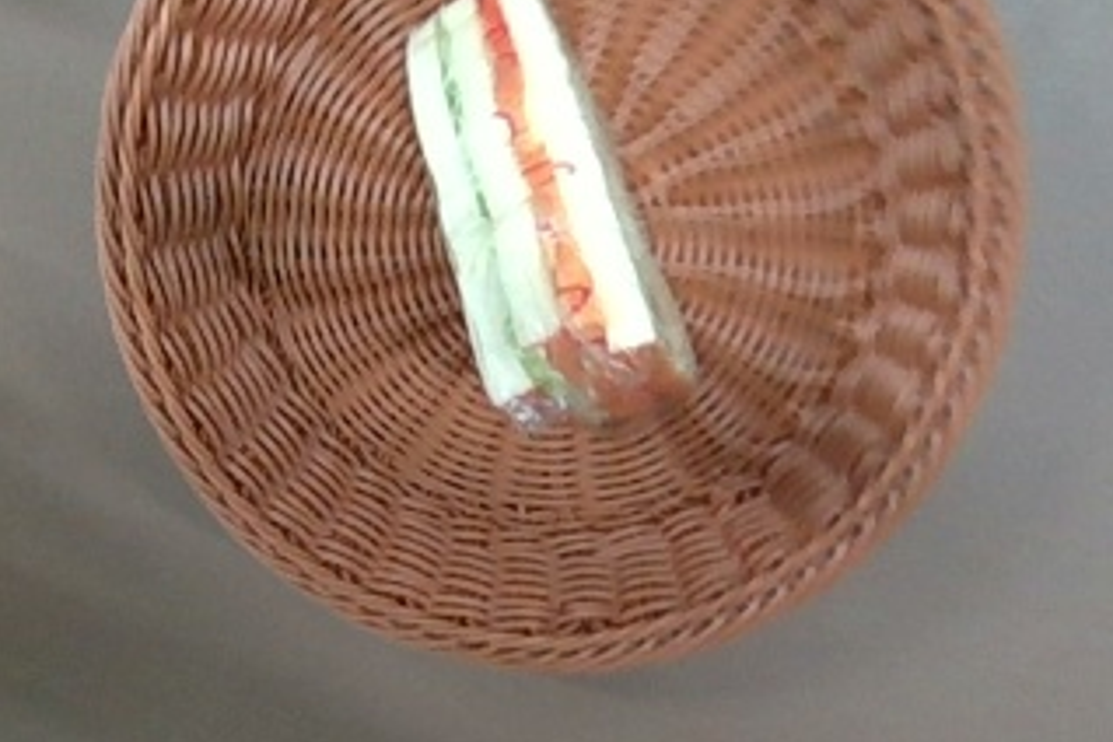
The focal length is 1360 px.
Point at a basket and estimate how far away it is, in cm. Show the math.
Position in the image: (771, 12)
Opposite edges: (99, 194), (1020, 194)
Size in pixels = 1020 - 99 = 921 px
Real size ≈ 28.8 cm
Depth = focal length · real size / size in pixels = 1360 · 28.8 / 921 = 42.5 cm
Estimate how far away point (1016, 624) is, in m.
0.512
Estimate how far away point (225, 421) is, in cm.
47.4
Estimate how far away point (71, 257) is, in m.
0.502
